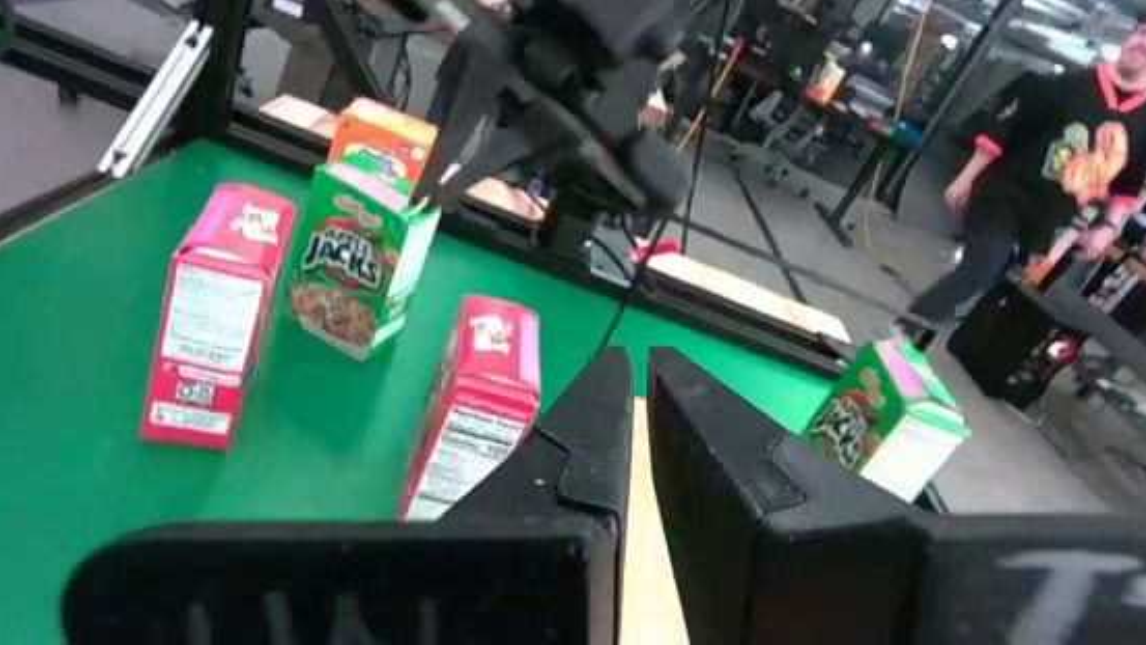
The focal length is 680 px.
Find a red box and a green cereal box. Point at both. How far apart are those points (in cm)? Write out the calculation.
Red box: pixel (228, 254), depth ≈ 30.6 cm
Green cereal box: pixel (887, 426), depth ≈ 36.9 cm
Difference in the image plane ≈ 34.0 cm
Depth difference = 36.9 - 30.6 = 6.3 cm
Distance = √(difference in the image plane² + depth difference²) = √(34.0² + 6.3²) = 34.6 cm
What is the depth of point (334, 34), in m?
0.597
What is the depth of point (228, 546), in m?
0.035
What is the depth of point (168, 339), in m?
0.317
